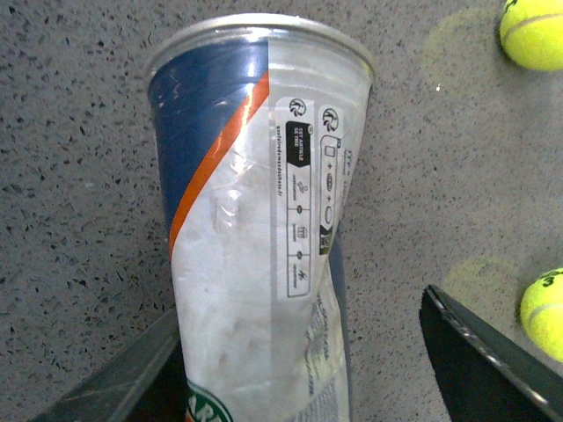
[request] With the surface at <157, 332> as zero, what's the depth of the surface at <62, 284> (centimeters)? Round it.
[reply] 5 cm
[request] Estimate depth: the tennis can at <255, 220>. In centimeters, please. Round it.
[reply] 7 cm
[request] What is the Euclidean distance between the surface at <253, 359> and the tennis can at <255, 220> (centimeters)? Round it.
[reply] 3 cm
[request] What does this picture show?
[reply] A shiny clear and dark blue cylindrical container with an orange stripe lies on a speckled dark surface, with two yellow-green balls at the right and dark gripper fingers at the bottom.
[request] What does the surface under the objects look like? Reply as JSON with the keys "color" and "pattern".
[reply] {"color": "dark grey", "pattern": "speckled"}
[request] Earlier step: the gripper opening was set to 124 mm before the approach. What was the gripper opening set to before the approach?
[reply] 124 mm
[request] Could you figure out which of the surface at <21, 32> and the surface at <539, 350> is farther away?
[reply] The surface at <539, 350>
